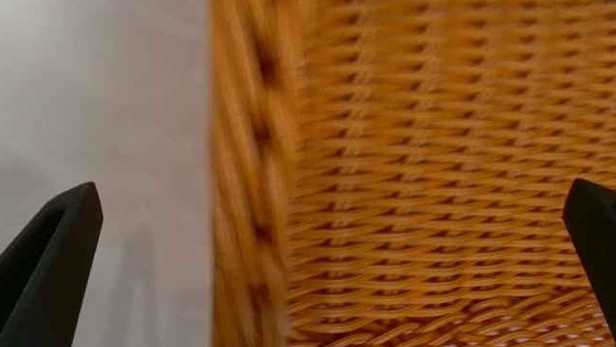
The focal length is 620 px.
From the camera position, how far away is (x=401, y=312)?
22.0 centimetres

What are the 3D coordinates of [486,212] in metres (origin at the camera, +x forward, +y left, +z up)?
(0.225, -0.064, -0.014)

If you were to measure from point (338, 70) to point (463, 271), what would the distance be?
0.09m

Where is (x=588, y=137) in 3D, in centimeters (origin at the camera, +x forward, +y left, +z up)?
(24.1, -10.8, 1.3)

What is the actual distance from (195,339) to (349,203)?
0.222 ft

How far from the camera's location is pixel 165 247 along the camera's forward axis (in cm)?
18.7

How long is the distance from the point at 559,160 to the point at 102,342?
0.18 metres

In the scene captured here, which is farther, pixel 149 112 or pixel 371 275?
pixel 371 275

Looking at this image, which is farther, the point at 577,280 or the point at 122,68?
the point at 577,280

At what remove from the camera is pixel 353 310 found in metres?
0.21

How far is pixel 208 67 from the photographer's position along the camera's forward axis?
0.18 metres

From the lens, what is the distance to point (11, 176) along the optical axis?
16.2 centimetres

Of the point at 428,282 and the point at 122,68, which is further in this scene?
the point at 428,282

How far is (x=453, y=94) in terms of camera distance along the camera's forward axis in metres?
0.21

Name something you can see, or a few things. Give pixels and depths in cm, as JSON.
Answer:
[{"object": "basket", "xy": [490, 112], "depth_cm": 21.5}]

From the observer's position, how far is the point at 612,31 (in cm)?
23.1

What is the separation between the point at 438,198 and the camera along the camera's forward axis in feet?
0.71

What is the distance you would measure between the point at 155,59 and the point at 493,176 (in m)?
0.12
